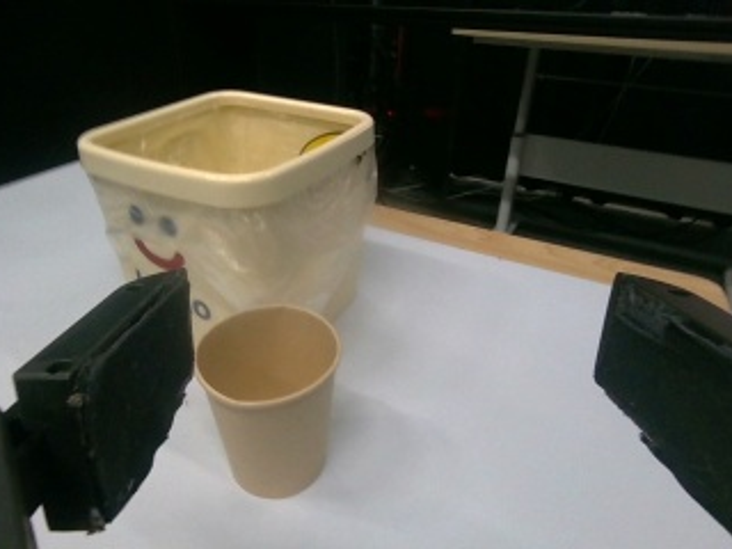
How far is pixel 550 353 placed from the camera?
375 mm

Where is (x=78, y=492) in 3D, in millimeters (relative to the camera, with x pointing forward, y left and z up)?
(62, 37, -28)

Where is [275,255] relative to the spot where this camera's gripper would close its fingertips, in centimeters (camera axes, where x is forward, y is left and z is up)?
(16.9, 5.6, 1.7)

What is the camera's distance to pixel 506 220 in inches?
72.96

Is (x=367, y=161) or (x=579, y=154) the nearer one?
(x=367, y=161)

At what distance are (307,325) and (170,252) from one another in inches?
4.19

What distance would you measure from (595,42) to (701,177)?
71.1 cm

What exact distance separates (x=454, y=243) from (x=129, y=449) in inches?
20.56

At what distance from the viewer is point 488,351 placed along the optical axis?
1.229 feet

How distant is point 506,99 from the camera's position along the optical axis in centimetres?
204.1

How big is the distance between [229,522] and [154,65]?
988mm

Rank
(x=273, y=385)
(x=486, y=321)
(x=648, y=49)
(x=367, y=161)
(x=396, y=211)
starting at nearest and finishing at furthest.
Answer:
(x=273, y=385) < (x=367, y=161) < (x=486, y=321) < (x=396, y=211) < (x=648, y=49)

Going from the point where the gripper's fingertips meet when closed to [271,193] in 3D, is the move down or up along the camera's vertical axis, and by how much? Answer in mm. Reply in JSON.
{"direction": "up", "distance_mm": 51}

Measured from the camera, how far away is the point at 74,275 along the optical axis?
44.4cm

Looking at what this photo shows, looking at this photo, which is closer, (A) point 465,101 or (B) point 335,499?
(B) point 335,499

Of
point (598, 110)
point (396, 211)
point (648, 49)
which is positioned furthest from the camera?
point (598, 110)

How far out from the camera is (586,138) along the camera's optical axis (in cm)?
185.1

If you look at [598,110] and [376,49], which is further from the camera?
[376,49]

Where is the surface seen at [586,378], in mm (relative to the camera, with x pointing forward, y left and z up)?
(353, -153, -73)

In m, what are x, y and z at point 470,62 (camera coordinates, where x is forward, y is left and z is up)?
(2.020, -0.417, 0.854)

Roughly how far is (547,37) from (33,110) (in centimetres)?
106.8

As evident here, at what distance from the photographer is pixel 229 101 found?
0.411m

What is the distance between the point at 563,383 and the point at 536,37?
1053mm

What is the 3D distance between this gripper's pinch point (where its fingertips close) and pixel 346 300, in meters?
0.297

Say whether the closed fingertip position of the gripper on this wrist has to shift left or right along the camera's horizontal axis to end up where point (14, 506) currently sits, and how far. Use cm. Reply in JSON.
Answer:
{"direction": "left", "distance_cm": 3.7}

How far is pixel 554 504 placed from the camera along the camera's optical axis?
10.59 inches

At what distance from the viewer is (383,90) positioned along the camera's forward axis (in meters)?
2.091
